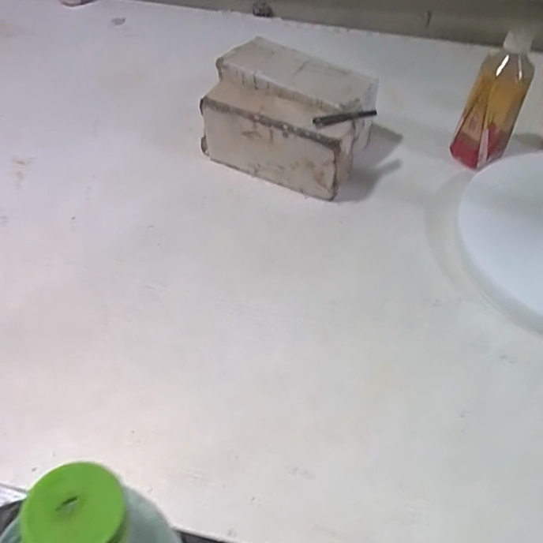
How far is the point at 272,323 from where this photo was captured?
56.0cm

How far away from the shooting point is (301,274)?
610 millimetres

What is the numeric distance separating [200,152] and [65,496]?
2.166 feet

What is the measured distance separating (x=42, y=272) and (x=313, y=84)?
459 mm

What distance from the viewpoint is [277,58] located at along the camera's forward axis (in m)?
0.750

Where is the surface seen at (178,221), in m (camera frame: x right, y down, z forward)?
(-0.133, -0.072, 0.701)

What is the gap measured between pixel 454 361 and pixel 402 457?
0.420ft

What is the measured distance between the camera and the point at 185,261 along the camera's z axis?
62.2 cm

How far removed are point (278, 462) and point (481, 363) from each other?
24.3 cm

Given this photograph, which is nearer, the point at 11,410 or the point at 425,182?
the point at 11,410

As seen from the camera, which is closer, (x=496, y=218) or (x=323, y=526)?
(x=323, y=526)

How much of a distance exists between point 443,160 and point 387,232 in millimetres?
176

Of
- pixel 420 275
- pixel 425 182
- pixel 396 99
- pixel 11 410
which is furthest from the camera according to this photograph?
pixel 396 99

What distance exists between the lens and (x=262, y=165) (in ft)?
2.302

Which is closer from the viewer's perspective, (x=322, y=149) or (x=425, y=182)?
(x=322, y=149)

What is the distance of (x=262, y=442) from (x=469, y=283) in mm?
314

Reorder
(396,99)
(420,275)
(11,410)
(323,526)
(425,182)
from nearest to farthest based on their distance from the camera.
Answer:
1. (323,526)
2. (11,410)
3. (420,275)
4. (425,182)
5. (396,99)

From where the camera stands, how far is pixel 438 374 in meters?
0.516

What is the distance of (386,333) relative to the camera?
0.551 m

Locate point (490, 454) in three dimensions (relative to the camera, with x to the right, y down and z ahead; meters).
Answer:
(0.206, 0.172, 0.458)

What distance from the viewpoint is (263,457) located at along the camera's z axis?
462mm

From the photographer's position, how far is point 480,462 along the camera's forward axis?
454mm

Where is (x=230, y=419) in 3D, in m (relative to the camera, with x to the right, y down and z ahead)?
(-0.041, 0.147, 0.485)
